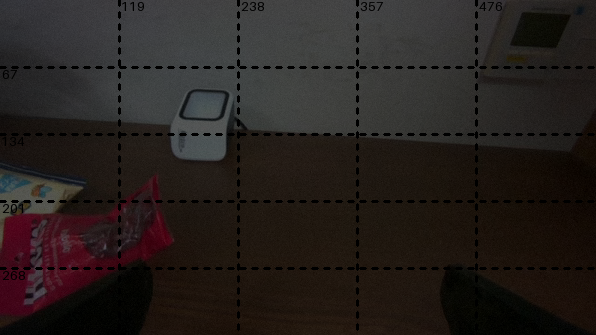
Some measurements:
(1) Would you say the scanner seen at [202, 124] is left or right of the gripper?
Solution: left
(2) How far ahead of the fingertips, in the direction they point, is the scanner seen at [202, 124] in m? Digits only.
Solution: 0.390
